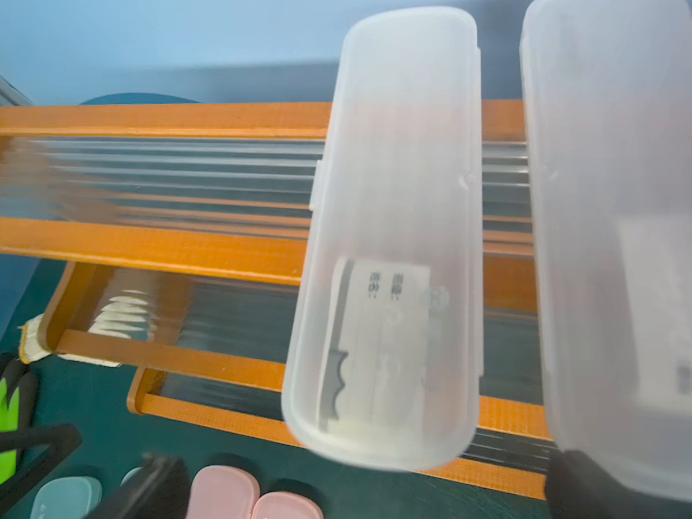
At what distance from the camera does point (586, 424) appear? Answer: Somewhere near 122 millimetres.
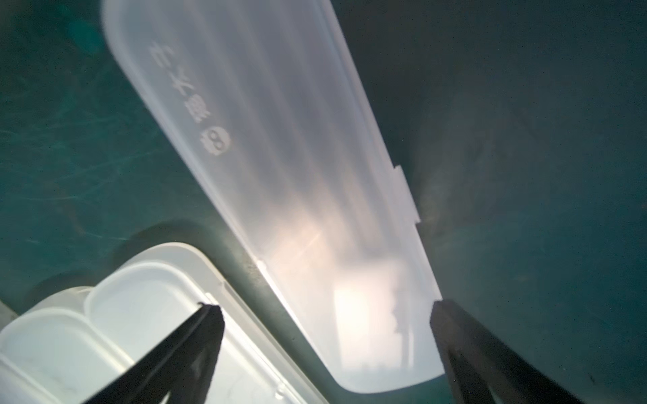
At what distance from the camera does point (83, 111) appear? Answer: Somewhere near 105 millimetres.
